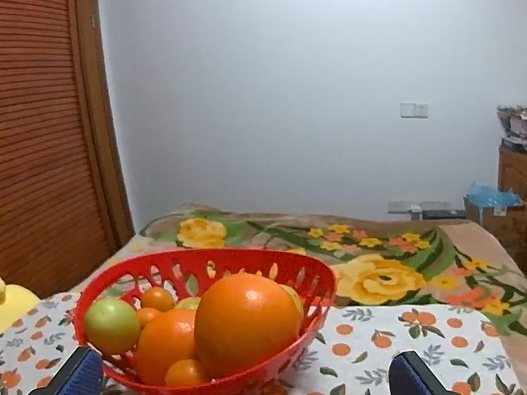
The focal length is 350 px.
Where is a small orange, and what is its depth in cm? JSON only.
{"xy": [158, 299], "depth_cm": 37.6}
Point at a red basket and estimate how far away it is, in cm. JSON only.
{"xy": [190, 270], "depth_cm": 43.0}
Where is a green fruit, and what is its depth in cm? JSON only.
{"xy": [110, 322], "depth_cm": 27.7}
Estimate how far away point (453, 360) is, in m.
0.311
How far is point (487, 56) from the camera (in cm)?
153.0
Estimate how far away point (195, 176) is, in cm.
234.3
